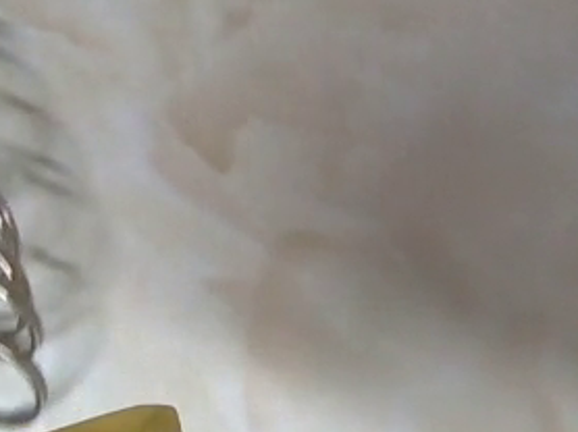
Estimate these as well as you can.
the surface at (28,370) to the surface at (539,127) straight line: 8.8 cm
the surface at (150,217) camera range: 13.2 cm
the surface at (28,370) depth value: 13.9 cm
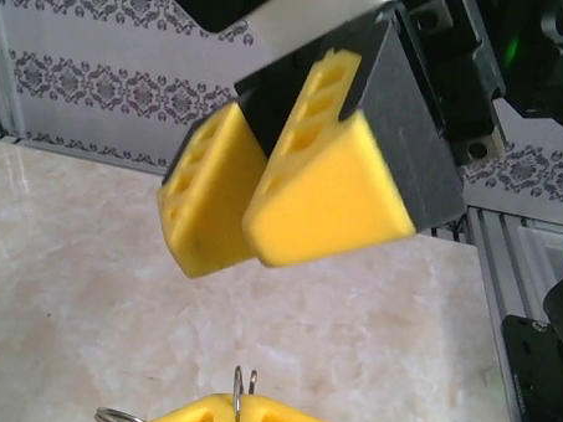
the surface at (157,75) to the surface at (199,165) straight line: 58.8 cm
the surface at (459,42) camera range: 15.9 cm
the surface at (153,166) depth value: 75.7 cm
